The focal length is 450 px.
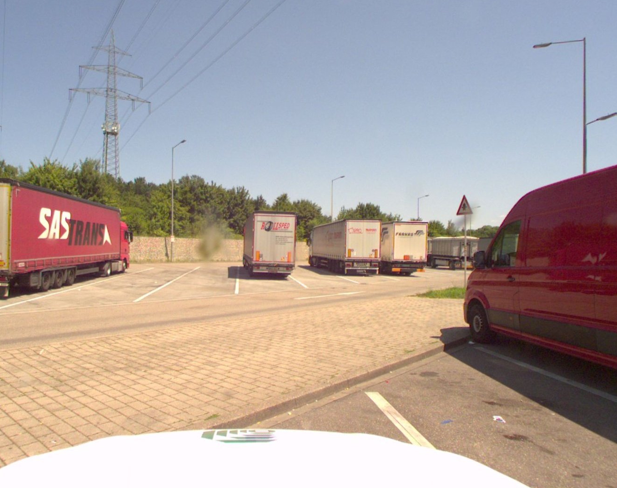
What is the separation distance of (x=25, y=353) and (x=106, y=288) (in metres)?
13.6

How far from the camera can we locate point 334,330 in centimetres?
889

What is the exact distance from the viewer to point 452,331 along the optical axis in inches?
360

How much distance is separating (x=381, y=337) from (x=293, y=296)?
9.40 meters

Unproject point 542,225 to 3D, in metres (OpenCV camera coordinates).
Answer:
(3.12, -0.24, 6.94)

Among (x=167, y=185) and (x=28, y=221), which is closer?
(x=28, y=221)

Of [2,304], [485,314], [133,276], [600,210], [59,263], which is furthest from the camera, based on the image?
[133,276]

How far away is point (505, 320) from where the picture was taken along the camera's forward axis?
7.74m

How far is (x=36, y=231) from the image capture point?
1545 centimetres

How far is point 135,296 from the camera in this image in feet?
52.9

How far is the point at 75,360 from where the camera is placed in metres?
5.58

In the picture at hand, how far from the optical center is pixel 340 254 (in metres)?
34.2

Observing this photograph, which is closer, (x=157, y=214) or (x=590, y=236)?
(x=590, y=236)

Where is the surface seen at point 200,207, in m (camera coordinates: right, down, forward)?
(-13.85, -4.47, 55.05)

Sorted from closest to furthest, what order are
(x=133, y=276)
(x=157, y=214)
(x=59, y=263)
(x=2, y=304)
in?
(x=2, y=304) < (x=59, y=263) < (x=133, y=276) < (x=157, y=214)

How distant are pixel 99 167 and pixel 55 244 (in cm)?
3078

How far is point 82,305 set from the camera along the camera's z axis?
13.3 meters

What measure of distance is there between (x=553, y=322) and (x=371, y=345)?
2.45m

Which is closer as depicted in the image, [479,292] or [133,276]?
[479,292]

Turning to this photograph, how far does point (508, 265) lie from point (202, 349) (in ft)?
16.2

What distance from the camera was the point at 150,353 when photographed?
6.17m

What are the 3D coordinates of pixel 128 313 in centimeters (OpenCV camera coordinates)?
(-485, 183, 1141)

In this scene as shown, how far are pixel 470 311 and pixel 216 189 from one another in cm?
5264
